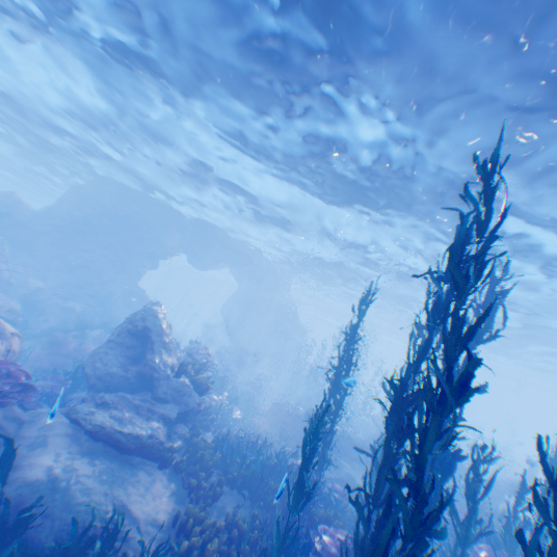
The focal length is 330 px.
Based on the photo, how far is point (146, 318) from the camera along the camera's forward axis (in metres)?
12.5

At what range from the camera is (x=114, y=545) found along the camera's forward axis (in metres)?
6.17

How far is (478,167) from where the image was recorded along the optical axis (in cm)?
505

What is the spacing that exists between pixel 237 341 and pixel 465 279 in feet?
106

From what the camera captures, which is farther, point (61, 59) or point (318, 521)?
point (61, 59)

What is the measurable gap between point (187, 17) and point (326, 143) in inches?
241

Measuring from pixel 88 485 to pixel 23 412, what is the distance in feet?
11.0

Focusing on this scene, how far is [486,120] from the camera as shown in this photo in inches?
372

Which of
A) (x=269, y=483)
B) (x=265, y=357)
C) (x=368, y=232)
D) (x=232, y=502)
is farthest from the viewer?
(x=265, y=357)

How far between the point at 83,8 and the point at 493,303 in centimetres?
1510

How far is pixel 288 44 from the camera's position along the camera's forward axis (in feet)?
30.7

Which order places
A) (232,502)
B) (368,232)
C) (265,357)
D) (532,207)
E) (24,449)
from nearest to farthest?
(24,449)
(232,502)
(532,207)
(368,232)
(265,357)

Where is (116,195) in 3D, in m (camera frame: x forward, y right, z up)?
(26.58, -12.88, 6.60)

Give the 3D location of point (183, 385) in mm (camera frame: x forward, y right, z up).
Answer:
(11420, -3256, -3648)

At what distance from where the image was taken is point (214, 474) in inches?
401

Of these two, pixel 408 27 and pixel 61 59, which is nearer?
pixel 408 27

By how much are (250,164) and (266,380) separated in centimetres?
2191

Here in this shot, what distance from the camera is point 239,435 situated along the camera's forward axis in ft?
46.0

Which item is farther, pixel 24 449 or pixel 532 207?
pixel 532 207

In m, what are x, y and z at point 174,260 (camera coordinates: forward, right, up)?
(62.73, -19.65, 3.46)

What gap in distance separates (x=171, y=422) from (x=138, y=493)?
10.9 ft

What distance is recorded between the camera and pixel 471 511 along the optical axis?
6773 millimetres

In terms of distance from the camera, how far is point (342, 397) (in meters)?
9.95
